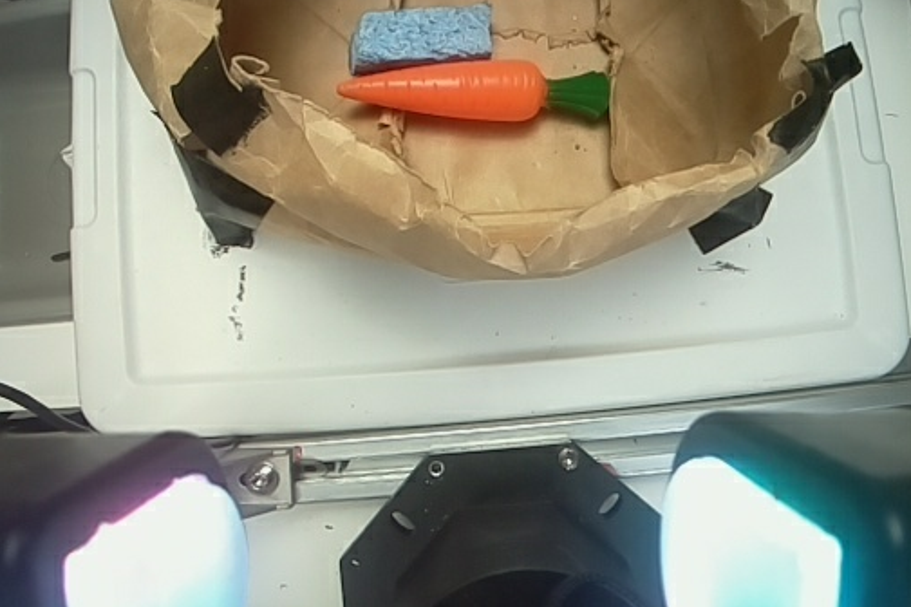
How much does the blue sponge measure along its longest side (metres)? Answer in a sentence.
The actual length of the blue sponge is close to 0.067 m.
